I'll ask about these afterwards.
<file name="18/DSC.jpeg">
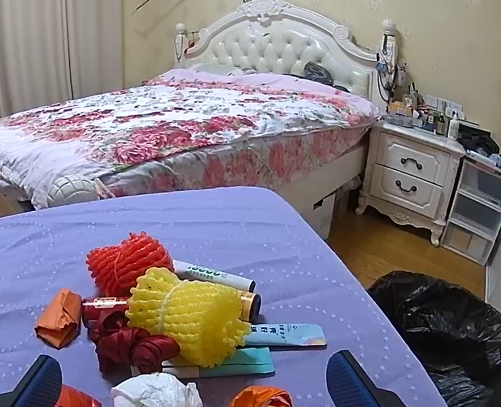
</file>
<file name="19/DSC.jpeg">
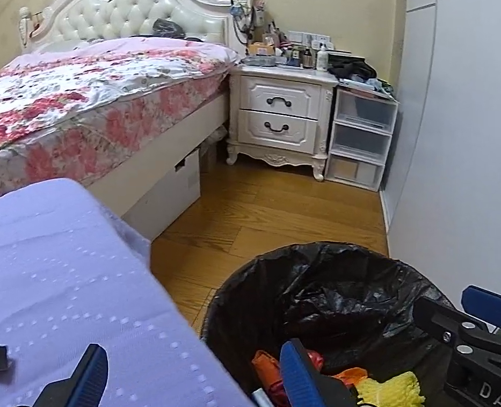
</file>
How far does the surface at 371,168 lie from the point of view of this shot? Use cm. About 172.0 cm
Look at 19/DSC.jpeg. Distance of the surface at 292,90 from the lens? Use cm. About 158.2 cm
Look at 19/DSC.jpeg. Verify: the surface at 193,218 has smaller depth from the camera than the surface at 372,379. No
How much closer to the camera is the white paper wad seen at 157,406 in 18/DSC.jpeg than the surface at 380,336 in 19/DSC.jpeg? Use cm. 18.6 cm
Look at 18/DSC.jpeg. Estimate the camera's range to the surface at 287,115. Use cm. About 113.1 cm
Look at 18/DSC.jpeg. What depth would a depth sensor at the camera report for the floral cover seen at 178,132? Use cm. About 78.3 cm
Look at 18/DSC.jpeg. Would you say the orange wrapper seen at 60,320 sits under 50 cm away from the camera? Yes
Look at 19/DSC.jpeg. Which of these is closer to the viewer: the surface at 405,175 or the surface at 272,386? The surface at 272,386
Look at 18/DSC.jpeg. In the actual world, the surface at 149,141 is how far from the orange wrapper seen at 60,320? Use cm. About 55.8 cm
